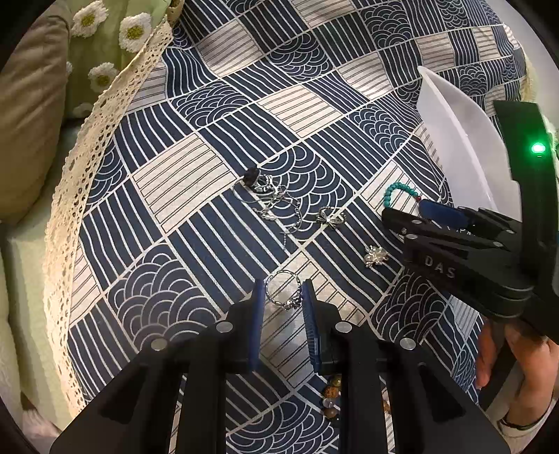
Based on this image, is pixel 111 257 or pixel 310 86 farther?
pixel 310 86

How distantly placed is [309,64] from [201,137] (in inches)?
7.66

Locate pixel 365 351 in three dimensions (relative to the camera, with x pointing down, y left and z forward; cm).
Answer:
(4.4, -3.1, 6.3)

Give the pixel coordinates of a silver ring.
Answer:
[284,291]

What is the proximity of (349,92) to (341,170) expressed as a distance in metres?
0.147

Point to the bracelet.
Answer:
(398, 192)

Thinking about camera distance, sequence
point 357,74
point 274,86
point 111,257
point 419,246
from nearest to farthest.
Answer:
point 419,246, point 111,257, point 274,86, point 357,74

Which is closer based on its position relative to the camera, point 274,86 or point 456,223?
point 456,223

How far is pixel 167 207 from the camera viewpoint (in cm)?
15.3

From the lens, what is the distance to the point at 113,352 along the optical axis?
10.6cm

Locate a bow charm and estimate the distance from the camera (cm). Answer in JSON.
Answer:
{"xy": [331, 219], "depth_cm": 16.9}

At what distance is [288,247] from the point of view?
0.517 feet

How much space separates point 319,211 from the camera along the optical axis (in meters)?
0.170

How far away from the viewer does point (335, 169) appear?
0.189m

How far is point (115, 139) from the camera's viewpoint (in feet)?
0.508

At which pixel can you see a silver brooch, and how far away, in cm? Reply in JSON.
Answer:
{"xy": [376, 255], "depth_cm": 15.9}

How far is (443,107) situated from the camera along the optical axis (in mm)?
179

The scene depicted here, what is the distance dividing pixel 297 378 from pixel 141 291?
12.8cm

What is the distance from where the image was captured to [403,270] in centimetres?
16.4

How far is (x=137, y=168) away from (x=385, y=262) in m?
0.234

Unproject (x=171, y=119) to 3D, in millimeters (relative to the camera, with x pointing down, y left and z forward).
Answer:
(-113, 114, 186)
